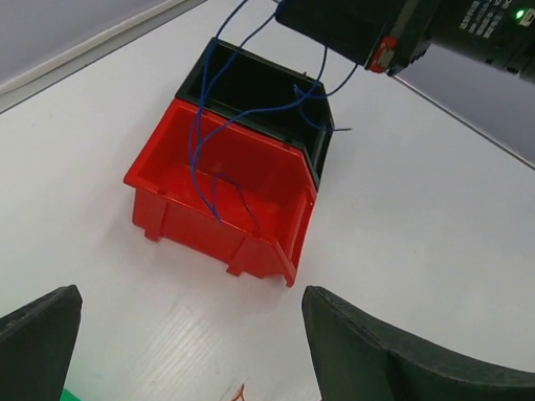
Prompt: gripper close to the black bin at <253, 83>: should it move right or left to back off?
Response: left

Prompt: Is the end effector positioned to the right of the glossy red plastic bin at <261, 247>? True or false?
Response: false

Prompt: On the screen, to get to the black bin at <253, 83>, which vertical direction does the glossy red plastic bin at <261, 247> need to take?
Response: up

